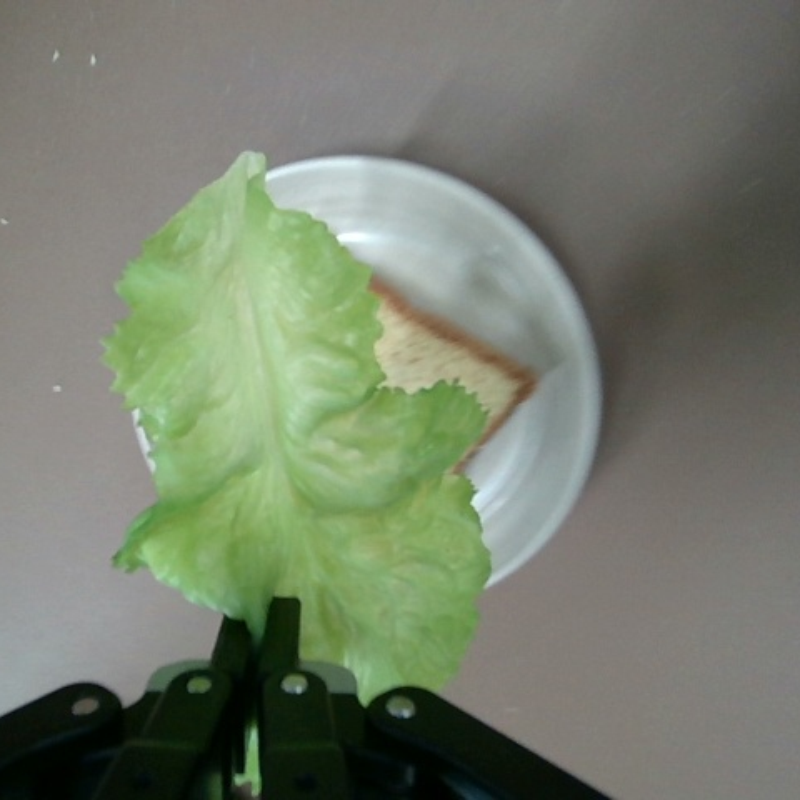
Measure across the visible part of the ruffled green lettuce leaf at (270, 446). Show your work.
Real span: about 12.4 cm
Endpoints: (117, 284), (464, 653)
Span in pixels = sqrt((464 - 117)^2 + (653 - 284)^2) = 507 px
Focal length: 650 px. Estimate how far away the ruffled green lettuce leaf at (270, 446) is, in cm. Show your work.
Depth = focal length * real span / span in pixels = 650 * 12.4 / 507 = 15.9 cm
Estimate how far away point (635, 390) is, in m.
0.261
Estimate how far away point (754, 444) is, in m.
0.254
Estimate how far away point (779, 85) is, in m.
0.217
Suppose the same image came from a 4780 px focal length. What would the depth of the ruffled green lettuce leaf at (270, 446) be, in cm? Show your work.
Depth = focal length * real span / span in pixels = 4780 * 12.4 / 507 = 116.9 cm
